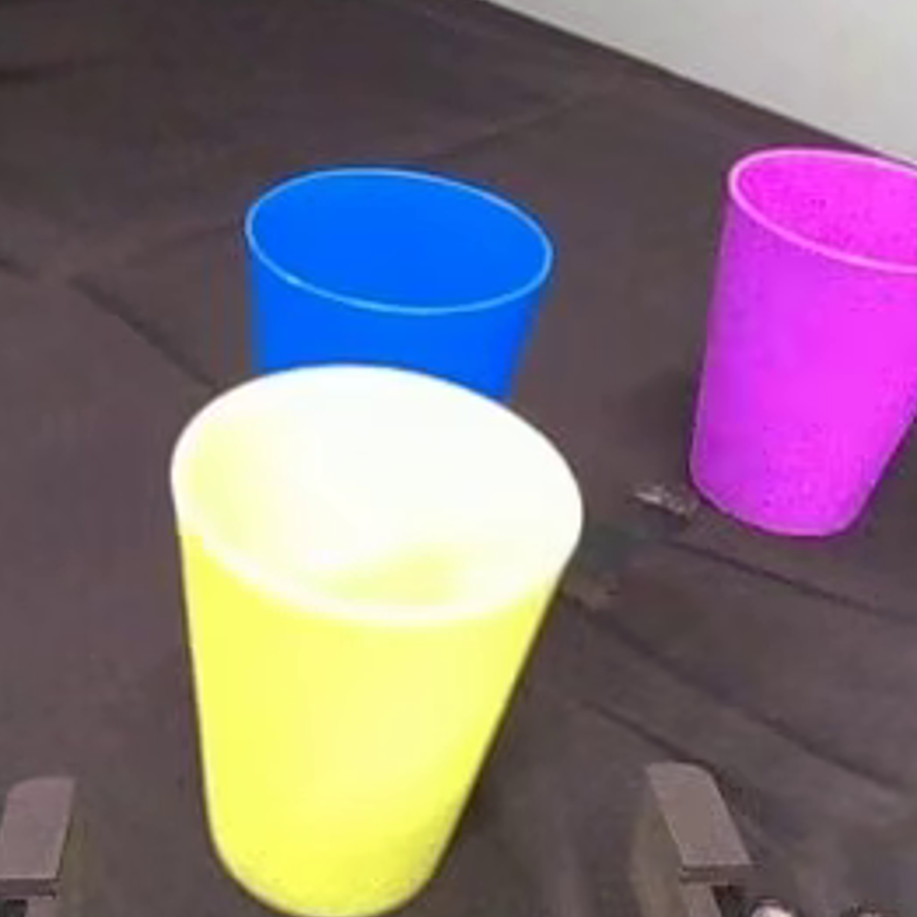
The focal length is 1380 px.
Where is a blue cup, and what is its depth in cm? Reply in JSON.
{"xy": [379, 264], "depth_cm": 32.4}
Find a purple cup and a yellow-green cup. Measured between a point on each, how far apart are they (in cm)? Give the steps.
Purple cup: pixel (862, 264), depth: about 29.4 cm
Yellow-green cup: pixel (379, 523), depth: about 24.6 cm
Difference across the image: about 11.8 cm
Depth difference = 29.4 - 24.6 = 4.8 cm
Distance = sqrt(difference across the image^2 + depth difference^2) = sqrt(11.8^2 + 4.8^2) = 12.7 cm
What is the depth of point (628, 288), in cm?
45.1
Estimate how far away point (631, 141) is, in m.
0.556
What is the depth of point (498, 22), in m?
0.672
